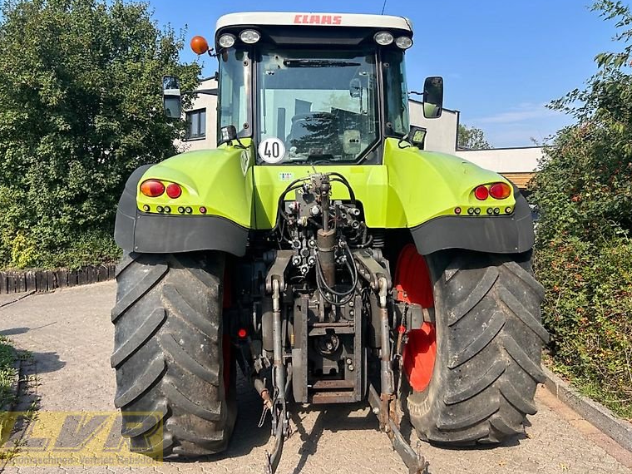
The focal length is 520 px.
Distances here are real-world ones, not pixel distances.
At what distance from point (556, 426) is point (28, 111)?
10.2 metres

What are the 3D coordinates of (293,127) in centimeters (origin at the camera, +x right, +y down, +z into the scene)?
(-16, -78, 369)

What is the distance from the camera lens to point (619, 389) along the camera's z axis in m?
3.80

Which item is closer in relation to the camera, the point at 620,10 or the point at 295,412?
the point at 295,412

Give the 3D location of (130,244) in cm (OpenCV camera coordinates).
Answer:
(-97, 4, 270)

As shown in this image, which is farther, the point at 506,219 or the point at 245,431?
the point at 245,431

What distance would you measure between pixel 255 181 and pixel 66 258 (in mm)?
8231

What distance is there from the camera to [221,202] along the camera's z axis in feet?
8.89

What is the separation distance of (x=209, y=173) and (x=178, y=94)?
5.44 ft

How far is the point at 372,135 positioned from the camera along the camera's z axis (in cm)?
376

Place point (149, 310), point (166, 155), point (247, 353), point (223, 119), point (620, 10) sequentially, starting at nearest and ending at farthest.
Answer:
point (149, 310)
point (247, 353)
point (223, 119)
point (620, 10)
point (166, 155)

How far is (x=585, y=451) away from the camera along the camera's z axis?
127 inches

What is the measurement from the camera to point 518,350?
2863mm

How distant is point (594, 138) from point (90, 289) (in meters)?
8.43

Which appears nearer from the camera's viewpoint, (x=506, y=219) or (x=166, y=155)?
(x=506, y=219)

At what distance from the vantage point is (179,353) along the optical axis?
8.98 feet

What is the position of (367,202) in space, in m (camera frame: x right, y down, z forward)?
(0.35, -0.23, 3.52)

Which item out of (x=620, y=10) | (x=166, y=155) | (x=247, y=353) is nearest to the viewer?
(x=247, y=353)

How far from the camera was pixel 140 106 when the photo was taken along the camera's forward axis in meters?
11.1

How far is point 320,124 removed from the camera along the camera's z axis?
146 inches

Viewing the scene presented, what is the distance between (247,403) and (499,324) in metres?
2.02

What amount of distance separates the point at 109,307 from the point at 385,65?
6022mm

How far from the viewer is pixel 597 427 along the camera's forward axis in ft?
11.7
